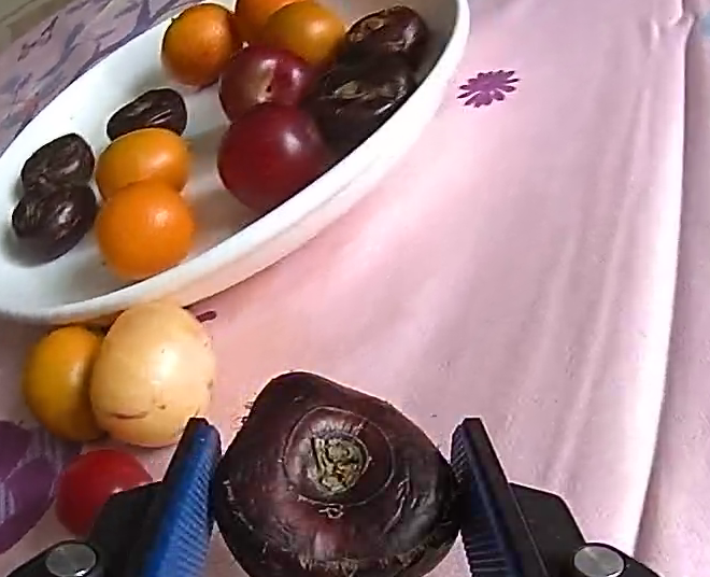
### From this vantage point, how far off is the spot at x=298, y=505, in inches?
3.9 in

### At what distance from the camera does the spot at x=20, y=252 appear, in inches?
11.3 in

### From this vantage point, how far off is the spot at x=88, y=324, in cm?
20.5 cm

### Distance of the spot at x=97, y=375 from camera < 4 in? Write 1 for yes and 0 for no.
0

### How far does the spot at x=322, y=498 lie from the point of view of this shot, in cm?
10.1 cm

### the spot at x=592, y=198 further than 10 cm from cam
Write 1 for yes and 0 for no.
1

